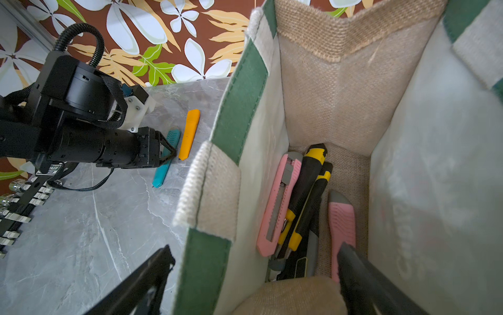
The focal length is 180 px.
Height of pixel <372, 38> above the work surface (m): 0.205
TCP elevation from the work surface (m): 0.187
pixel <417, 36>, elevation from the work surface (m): 0.196
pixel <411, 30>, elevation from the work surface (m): 0.200
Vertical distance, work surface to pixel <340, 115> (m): 0.132
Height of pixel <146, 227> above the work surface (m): 0.000
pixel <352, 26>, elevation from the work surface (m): 0.220
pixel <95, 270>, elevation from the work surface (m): 0.000
